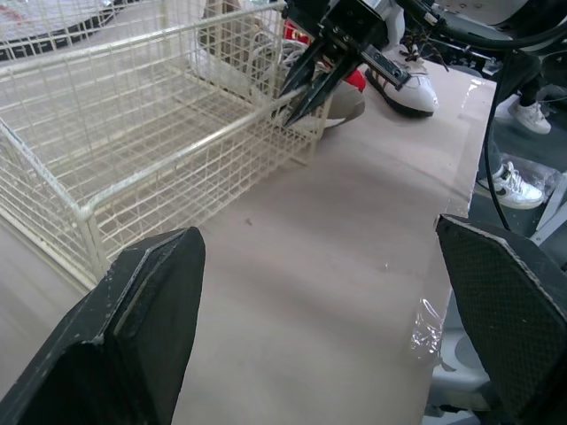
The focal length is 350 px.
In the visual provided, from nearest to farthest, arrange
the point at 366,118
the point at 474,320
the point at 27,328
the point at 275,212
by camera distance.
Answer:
the point at 474,320, the point at 27,328, the point at 275,212, the point at 366,118

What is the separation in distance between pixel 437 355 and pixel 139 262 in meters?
0.212

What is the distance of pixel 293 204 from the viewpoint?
0.300 meters

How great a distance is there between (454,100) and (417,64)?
0.278 feet

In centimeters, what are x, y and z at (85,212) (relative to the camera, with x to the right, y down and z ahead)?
(-9.5, 0.1, 16.2)

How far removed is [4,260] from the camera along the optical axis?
21.9 centimetres

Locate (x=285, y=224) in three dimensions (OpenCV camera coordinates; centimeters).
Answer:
(0.0, 1.2, 28.3)

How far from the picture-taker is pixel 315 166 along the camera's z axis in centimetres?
34.4

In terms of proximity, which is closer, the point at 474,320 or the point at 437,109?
the point at 474,320

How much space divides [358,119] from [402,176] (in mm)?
111

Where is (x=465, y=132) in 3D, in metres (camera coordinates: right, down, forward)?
(0.236, -0.103, 0.456)

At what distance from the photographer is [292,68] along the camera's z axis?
0.938ft

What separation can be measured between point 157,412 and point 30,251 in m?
0.218

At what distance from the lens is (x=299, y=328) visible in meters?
0.217

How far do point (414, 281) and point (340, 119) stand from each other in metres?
0.200

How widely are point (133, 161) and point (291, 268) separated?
17.2cm

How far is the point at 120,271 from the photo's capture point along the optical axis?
6.7 centimetres

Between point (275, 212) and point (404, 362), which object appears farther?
point (275, 212)

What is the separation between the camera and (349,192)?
1.071ft

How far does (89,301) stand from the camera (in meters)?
0.061

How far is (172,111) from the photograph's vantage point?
0.366m

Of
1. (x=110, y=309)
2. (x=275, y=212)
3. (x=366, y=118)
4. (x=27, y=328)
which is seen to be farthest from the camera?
(x=366, y=118)

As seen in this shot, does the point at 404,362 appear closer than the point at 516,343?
No
